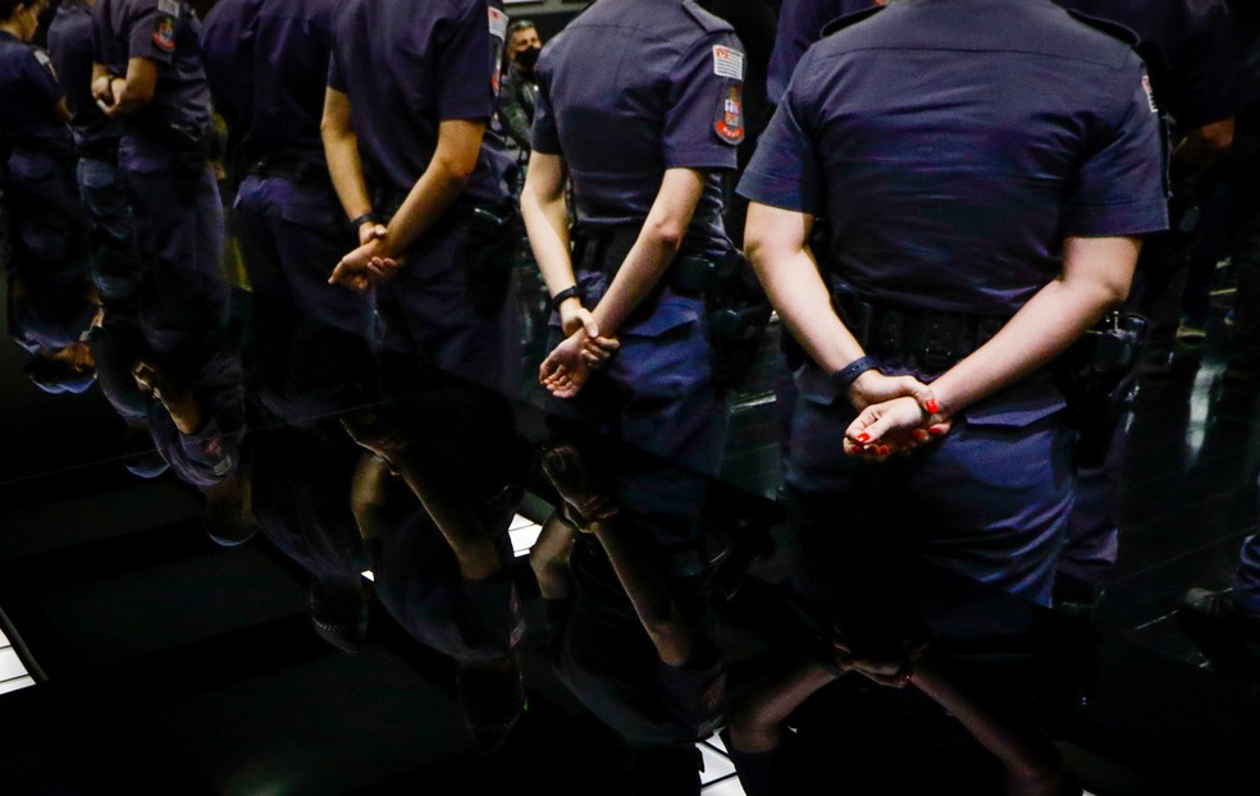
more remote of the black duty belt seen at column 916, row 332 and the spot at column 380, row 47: spot at column 380, row 47
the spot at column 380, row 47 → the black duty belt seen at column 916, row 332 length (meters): 1.61
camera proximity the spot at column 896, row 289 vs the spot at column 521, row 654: spot at column 521, row 654
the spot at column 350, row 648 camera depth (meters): 1.90
